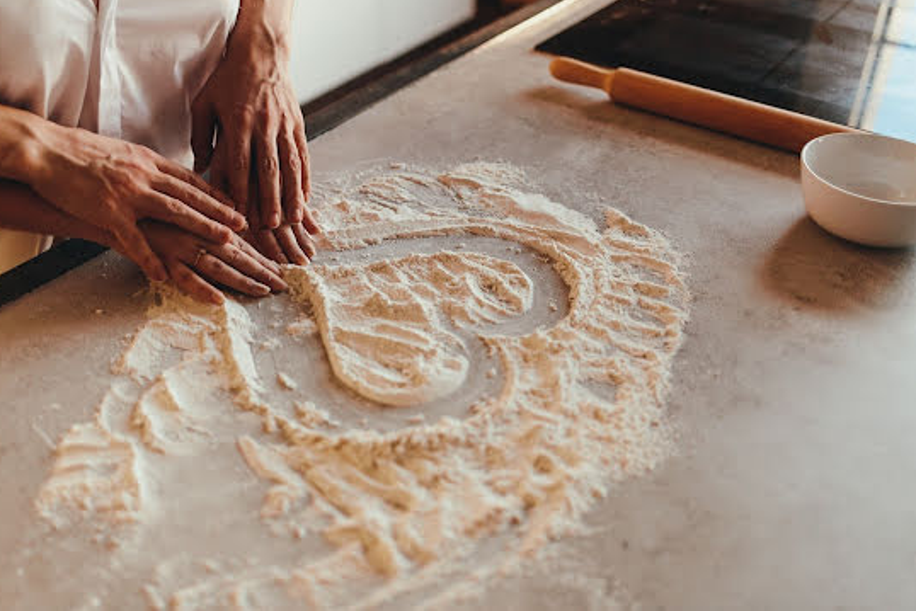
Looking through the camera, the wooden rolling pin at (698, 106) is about 148.5 centimetres away.
